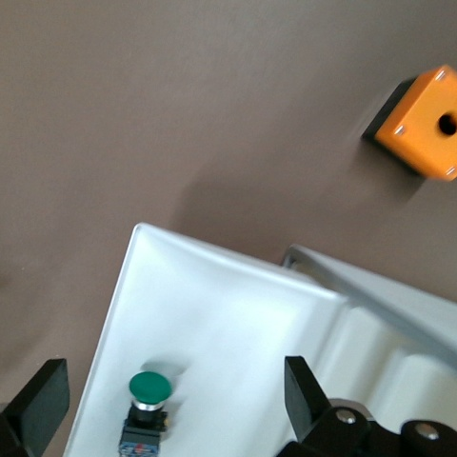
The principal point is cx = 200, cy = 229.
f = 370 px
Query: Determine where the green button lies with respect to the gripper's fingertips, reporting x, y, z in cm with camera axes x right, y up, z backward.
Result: -3.2, -7.7, -15.3
